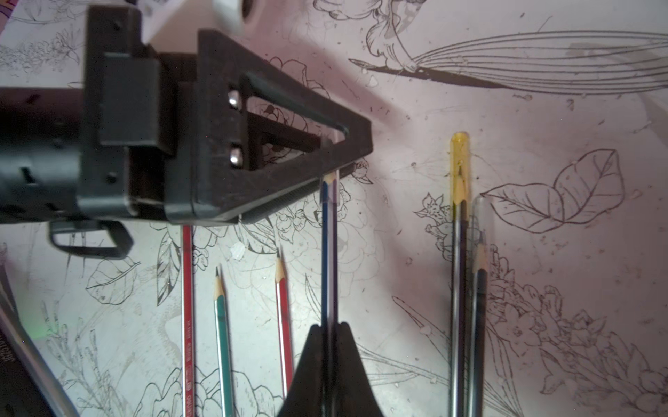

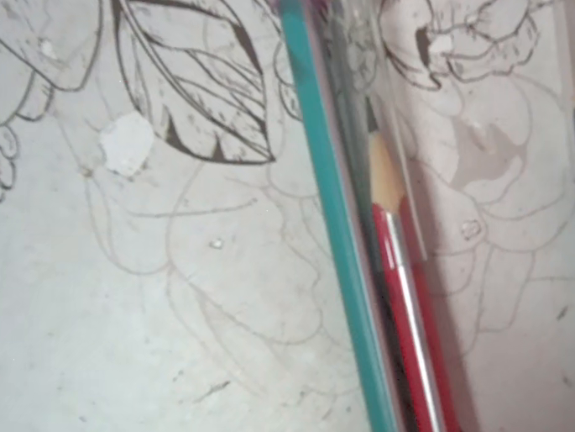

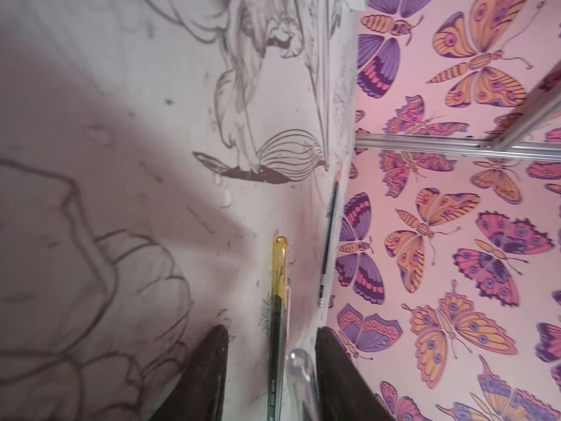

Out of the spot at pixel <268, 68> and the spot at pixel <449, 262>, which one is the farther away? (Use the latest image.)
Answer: the spot at pixel <449, 262>
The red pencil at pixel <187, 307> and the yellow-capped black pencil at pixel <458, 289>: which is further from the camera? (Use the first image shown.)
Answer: the red pencil
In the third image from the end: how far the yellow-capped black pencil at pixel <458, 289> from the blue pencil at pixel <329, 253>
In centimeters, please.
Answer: 8.2 cm
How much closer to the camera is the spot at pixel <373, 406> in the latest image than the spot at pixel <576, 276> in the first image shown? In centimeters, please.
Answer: 6.0 cm
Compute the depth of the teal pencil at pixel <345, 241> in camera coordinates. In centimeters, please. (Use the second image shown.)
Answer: 10.3 cm
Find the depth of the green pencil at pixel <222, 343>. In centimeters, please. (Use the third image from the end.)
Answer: 15.9 cm
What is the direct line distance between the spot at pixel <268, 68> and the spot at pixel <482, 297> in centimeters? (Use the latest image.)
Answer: 82.6 cm
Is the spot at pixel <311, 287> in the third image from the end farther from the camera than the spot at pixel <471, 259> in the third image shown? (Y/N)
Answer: N
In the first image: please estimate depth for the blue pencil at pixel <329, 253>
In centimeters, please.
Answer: 9.7 cm
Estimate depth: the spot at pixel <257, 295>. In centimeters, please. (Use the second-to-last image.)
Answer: 11.4 cm
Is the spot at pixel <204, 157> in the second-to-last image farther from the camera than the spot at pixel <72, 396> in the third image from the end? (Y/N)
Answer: N
